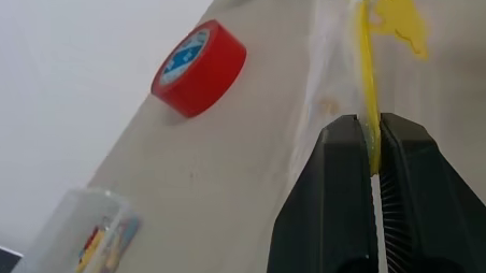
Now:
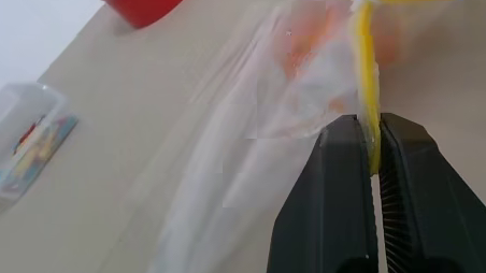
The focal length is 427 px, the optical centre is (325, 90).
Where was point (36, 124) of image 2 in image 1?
[98, 227]
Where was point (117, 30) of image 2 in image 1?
[169, 121]
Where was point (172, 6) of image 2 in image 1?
[220, 93]
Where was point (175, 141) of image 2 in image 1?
[247, 244]
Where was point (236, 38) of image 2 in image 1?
[293, 125]
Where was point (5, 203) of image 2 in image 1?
out of view
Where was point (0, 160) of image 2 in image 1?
[67, 269]
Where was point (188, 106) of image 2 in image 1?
[255, 204]
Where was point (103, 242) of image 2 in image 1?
out of view
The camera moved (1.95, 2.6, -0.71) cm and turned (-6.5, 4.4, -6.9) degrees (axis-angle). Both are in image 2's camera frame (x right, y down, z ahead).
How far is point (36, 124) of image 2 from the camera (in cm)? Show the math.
Match in image 1: (98, 227)
Lens distortion: too large to triangulate
Depth by eye ≈ 42.1 cm
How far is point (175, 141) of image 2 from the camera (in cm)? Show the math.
Match in image 1: (247, 244)
Lens distortion: small
With the camera's turn undone = (247, 244) rotated by (6.5, -4.4, 6.9) degrees = (201, 181)
Shift in y = 181 - 141 = 40 px
Pixels from centre = 181 - 90 = 91 px
Depth = (focal length × move down - pixels from centre × move ahead) / shift = (427 × 2.6 - 91 × (-0.71)) / 40 = (1110.2 - (-64.61)) / 40 = 1174.81 / 40 = 29.4 cm
